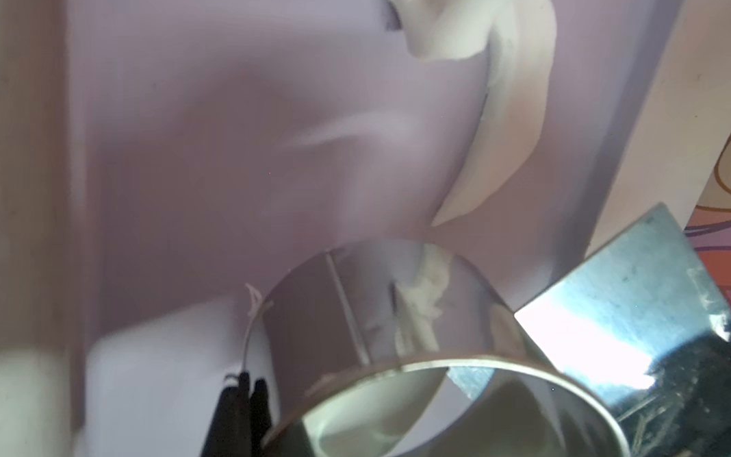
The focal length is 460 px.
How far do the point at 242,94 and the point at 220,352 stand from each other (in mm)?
69

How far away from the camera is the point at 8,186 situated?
6.7cm

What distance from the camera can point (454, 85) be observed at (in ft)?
0.49

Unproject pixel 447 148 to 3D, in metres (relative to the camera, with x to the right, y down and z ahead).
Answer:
(0.026, -0.026, 0.164)

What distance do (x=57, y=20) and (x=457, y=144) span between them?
0.13m

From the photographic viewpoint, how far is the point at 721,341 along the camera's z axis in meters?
0.19

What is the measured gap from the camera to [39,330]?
0.277ft

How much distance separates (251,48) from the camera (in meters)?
0.09

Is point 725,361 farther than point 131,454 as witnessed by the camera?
Yes

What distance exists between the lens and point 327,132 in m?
0.12

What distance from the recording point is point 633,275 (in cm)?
16.2

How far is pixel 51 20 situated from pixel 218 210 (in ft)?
0.17

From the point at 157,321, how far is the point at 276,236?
0.118ft

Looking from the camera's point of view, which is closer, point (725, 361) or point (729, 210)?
point (725, 361)

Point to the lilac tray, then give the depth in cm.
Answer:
[197,1], 7.6 cm

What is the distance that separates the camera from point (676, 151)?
426 millimetres

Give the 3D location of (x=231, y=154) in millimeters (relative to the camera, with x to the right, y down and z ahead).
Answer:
(-30, -15, 98)

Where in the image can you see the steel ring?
(431, 390)

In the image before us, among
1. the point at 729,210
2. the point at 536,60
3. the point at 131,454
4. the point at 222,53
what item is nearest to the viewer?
the point at 222,53
